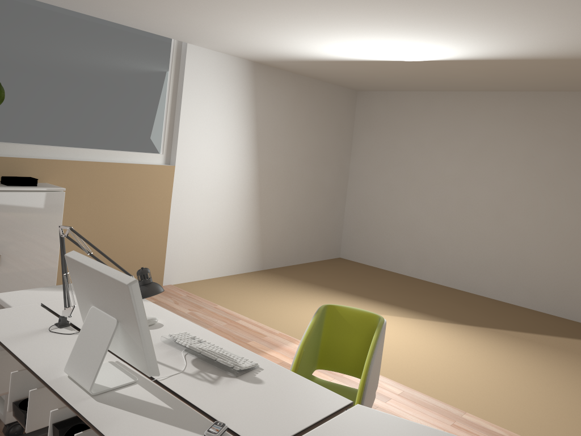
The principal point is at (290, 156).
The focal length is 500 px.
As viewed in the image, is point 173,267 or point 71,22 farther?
point 173,267

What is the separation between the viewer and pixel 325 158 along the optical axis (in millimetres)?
7357

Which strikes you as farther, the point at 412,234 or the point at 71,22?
the point at 412,234

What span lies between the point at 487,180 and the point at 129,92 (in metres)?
4.50

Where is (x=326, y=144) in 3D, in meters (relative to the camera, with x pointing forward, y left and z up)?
(7.35, -0.53, 0.17)

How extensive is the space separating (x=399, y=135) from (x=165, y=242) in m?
3.74

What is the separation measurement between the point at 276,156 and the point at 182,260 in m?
1.84

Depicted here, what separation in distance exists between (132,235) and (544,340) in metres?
4.23

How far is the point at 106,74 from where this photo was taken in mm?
4819

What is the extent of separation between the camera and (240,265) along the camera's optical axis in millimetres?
6242

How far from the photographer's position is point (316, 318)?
2533 mm

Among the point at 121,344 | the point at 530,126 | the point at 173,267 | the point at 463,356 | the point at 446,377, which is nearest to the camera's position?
the point at 121,344

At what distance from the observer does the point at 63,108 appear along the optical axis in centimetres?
453

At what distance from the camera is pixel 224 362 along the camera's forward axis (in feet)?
6.59

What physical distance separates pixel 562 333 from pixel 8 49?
5949mm

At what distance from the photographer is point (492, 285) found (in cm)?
632

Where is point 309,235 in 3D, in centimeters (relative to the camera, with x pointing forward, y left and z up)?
(724, -28, -115)

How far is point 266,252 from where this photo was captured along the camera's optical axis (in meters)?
6.59

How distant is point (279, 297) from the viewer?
5.42 m

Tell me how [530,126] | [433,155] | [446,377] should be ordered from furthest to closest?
1. [433,155]
2. [530,126]
3. [446,377]

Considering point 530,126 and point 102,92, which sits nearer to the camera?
point 102,92

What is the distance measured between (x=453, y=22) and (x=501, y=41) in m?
0.64

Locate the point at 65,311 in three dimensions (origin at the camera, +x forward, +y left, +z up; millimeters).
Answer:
(2284, 1029, -709)
